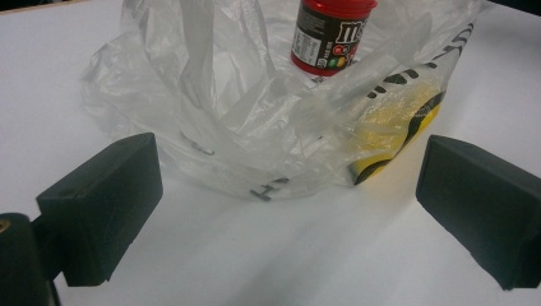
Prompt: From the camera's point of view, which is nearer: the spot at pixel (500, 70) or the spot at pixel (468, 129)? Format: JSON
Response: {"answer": "spot at pixel (468, 129)"}

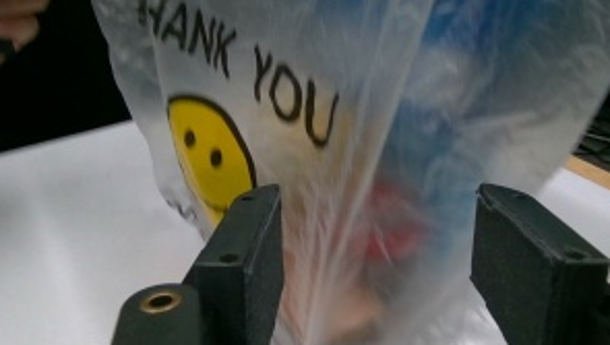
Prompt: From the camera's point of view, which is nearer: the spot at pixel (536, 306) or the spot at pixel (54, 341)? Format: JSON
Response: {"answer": "spot at pixel (536, 306)"}

